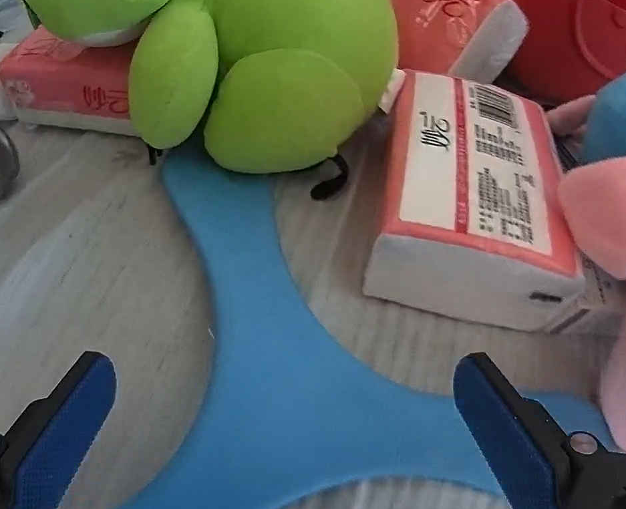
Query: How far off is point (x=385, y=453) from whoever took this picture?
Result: About 13.5cm
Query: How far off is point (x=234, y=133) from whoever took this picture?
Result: About 16.6cm
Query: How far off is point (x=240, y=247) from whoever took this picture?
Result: About 17.4cm
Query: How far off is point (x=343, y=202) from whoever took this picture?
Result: About 20.1cm
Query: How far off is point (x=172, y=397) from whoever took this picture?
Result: About 14.2cm
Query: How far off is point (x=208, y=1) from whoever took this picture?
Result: About 13.8cm
